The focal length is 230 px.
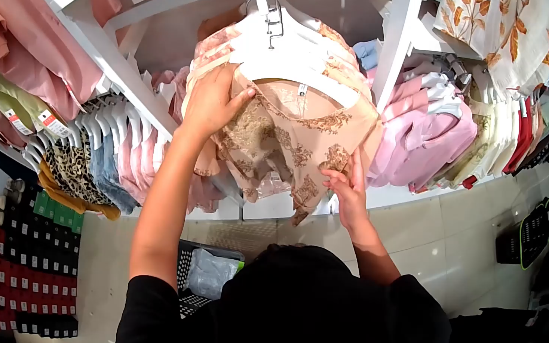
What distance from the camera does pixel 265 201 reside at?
1401 millimetres

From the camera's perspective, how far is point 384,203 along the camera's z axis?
1.369 meters

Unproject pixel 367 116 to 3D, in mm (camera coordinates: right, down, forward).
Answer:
(174, -96, 391)

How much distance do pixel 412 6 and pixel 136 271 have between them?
0.578 meters

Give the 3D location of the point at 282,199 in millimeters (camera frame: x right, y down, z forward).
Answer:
(52, 173, 1408)

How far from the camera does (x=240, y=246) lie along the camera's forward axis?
4.653 feet

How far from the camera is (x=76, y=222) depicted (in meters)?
1.439

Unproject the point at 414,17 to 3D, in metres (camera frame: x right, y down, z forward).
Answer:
(0.240, -0.232, 0.256)

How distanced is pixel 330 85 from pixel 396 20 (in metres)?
0.181

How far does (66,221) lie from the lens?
1.350 m

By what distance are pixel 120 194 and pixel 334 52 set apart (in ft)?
2.703

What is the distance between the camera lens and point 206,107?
345 millimetres

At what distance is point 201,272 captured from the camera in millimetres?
1266

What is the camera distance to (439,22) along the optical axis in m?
0.237

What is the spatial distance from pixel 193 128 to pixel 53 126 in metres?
0.337

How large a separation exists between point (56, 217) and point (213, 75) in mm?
1945

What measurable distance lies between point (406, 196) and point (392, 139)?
968 millimetres

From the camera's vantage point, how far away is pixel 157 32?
0.543m
